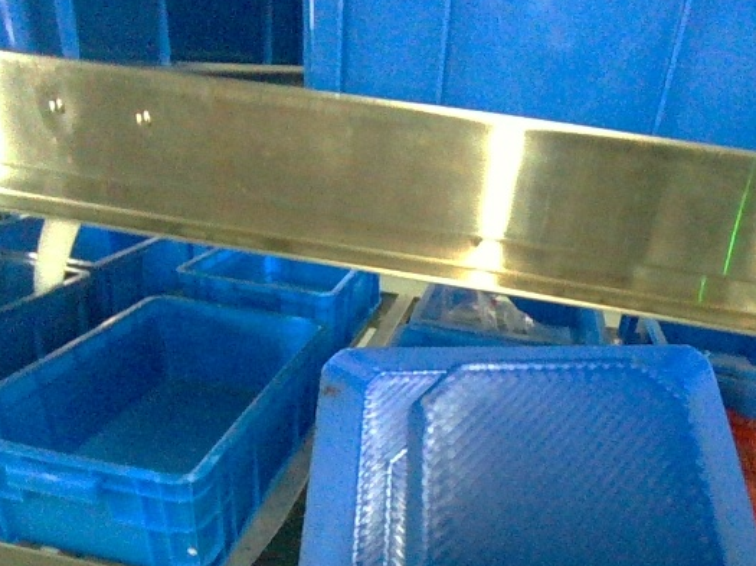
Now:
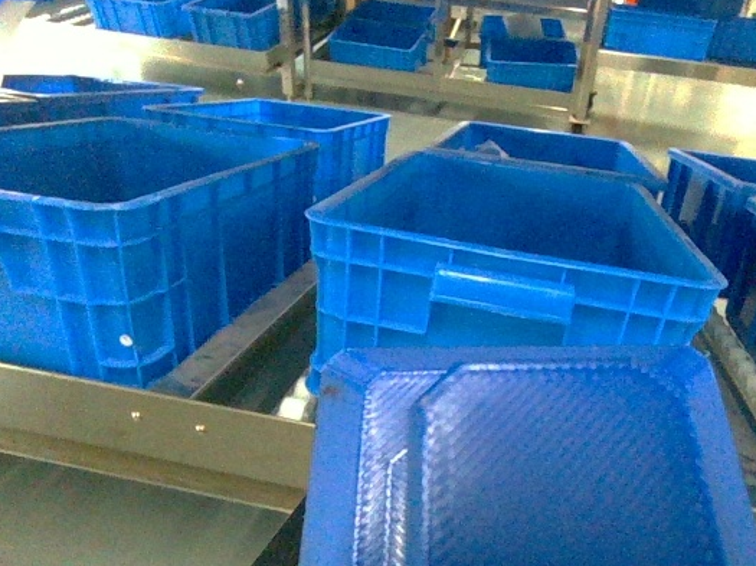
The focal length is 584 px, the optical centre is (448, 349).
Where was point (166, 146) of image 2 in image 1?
[199, 319]
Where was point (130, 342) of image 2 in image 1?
[195, 552]
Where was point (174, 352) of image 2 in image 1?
[224, 549]
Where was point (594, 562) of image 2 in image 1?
on the gripper
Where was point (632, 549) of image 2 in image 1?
on the gripper
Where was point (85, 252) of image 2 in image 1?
[168, 504]
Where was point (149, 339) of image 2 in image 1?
[207, 545]
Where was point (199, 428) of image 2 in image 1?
out of view
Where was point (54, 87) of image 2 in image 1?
hidden
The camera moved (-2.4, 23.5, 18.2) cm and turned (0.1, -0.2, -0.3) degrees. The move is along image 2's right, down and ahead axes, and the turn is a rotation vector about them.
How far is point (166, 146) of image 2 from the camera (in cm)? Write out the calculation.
Match in image 1: (199, 319)
Lens distortion: small
Without the rotation = (199, 319) rotated by (-0.1, 0.2, 0.3) degrees = (202, 319)
Shift in y = 319 - 146 = 173 px
Pixels from centre = 319 - 349 = -30 px
Depth = (focal length * move down - pixels from centre * move ahead) / shift = (584 * 23.5 - (-30) * 18.2) / 173 = (13724 - (-546)) / 173 = 14270 / 173 = 82.5 cm
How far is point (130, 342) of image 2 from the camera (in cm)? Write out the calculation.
Match in image 1: (195, 552)
Lens distortion: small
Without the rotation = (195, 552) rotated by (-0.1, 0.2, 0.3) degrees = (196, 552)
Shift in y = 552 - 342 = 210 px
Pixels from centre = 552 - 349 = 203 px
Depth = (focal length * move down - pixels from centre * move ahead) / shift = (584 * 23.5 - 203 * 18.2) / 210 = (13724 - 3694.6) / 210 = 10029.4 / 210 = 47.8 cm
